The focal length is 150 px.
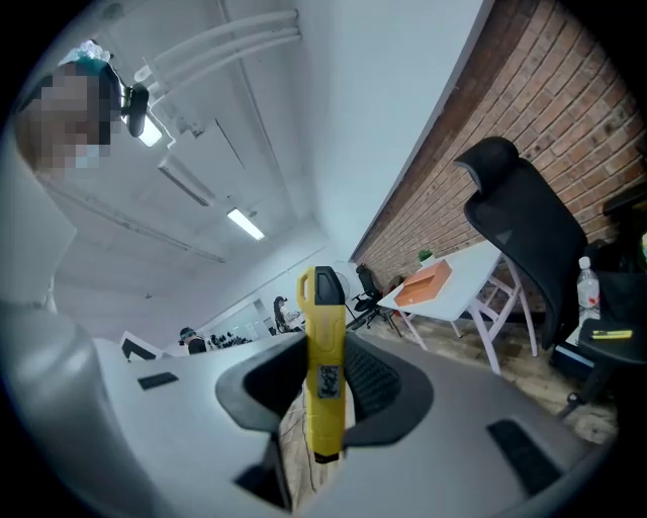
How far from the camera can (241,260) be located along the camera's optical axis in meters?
4.06

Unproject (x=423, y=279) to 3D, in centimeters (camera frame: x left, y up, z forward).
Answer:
(-51.3, -11.0, 72.0)

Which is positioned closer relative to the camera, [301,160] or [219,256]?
[301,160]

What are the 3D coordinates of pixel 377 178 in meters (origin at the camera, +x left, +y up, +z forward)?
(-0.457, 0.705, 1.214)

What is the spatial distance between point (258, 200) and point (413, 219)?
2.86m

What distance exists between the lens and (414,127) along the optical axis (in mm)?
639

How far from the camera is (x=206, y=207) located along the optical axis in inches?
90.83

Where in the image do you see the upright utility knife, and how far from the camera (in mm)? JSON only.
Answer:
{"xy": [325, 344], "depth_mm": 101}

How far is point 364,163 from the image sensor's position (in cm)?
123.3

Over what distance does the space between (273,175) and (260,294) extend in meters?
2.93

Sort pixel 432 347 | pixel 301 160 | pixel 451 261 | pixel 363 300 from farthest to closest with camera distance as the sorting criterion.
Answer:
1. pixel 363 300
2. pixel 301 160
3. pixel 432 347
4. pixel 451 261

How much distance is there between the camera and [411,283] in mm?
799

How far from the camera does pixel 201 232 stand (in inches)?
106.34

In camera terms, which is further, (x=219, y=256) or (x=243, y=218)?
(x=219, y=256)

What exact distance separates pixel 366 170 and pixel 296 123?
4.803 ft

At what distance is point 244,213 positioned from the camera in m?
2.44

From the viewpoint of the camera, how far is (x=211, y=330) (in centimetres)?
377.4

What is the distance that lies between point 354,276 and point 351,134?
10.496 ft
